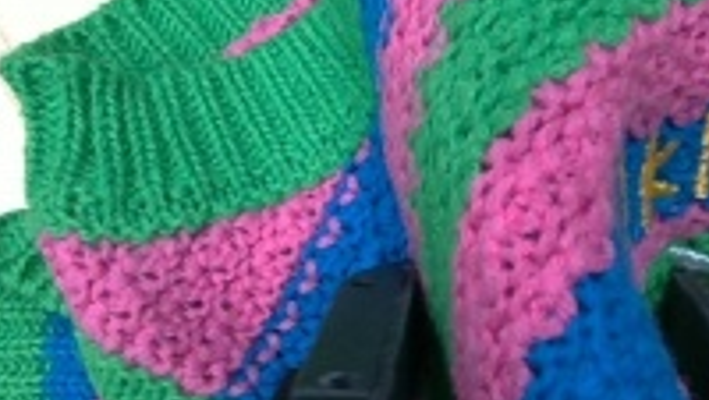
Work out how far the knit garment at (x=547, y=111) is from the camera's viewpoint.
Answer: Roughly 70 mm
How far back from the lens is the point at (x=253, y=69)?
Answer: Roughly 113 mm
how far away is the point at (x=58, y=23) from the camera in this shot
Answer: Roughly 142 mm
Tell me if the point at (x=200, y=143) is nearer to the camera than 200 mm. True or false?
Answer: True
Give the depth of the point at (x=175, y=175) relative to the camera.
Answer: Roughly 106 mm
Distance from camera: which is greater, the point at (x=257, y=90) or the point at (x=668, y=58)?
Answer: The point at (x=257, y=90)
